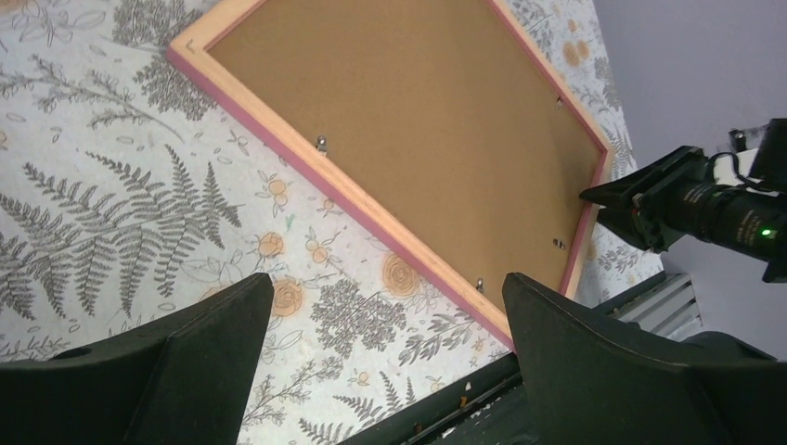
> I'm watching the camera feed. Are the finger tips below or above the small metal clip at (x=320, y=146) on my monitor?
Below.
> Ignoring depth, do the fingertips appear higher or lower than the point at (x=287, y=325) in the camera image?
Higher.
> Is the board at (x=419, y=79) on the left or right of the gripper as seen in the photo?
Right.
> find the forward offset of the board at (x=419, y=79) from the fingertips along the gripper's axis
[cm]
27.9 centimetres.
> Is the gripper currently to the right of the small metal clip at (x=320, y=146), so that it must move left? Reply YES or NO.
YES.
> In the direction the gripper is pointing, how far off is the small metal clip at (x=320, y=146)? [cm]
17.2 centimetres.
